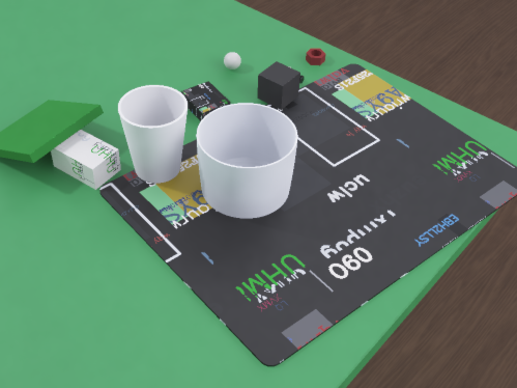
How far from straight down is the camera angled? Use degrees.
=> 46 deg
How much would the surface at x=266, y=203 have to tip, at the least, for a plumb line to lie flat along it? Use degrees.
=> 4 deg
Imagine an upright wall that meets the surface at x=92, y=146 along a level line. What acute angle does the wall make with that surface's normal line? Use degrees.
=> 0 deg
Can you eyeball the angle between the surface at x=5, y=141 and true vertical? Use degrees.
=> 69 deg
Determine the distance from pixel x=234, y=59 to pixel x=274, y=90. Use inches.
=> 4.0 inches
